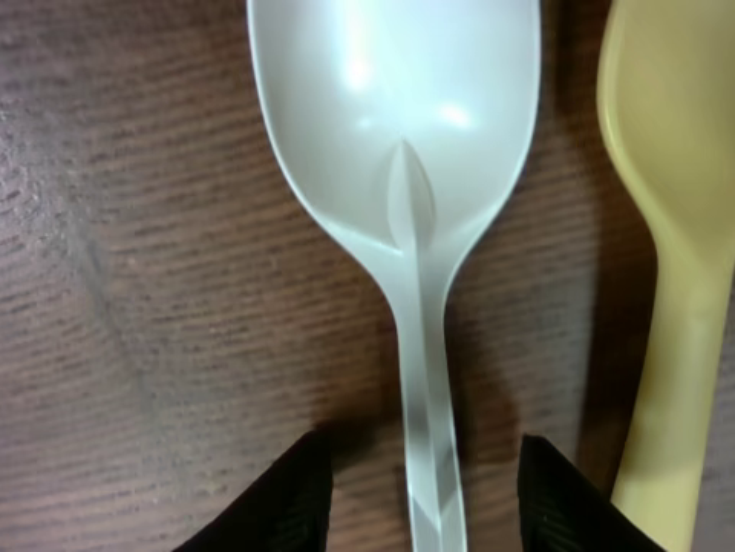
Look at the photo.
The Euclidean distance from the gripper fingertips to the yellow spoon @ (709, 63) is 8.1 cm.
